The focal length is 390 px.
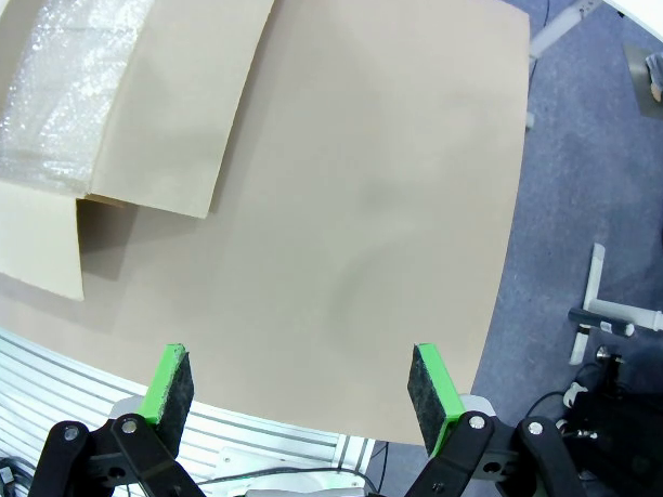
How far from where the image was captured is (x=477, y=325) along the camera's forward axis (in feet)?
1.440

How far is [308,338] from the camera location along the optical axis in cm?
42.8

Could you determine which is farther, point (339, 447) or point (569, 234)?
point (569, 234)

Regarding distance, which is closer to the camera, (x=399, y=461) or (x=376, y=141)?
(x=376, y=141)

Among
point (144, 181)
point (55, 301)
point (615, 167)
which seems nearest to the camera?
point (144, 181)

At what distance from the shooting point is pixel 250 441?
563 millimetres

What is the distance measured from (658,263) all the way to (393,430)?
178.1 centimetres

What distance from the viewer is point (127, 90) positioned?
1.062ft

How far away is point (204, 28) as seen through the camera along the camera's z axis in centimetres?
35.3

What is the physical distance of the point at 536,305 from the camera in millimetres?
1361

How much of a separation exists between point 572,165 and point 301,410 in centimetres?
149.3

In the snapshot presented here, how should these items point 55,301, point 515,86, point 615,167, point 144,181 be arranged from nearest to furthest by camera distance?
point 144,181 < point 55,301 < point 515,86 < point 615,167

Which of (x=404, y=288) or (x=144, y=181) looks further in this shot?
(x=404, y=288)

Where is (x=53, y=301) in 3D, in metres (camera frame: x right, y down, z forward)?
(-0.355, 0.066, 0.409)

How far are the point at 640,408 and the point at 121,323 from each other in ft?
5.209

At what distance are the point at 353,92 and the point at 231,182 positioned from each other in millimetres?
173

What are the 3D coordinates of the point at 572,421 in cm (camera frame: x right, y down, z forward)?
(97.6, 69.5, 126.1)

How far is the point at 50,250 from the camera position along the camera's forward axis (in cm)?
34.9

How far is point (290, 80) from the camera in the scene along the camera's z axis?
0.423 meters

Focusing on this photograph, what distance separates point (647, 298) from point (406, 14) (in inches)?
69.66

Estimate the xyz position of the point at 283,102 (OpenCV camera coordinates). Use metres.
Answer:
(-0.055, -0.166, 0.423)

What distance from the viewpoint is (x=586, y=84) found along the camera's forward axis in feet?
4.545

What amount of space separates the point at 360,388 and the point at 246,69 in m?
0.378
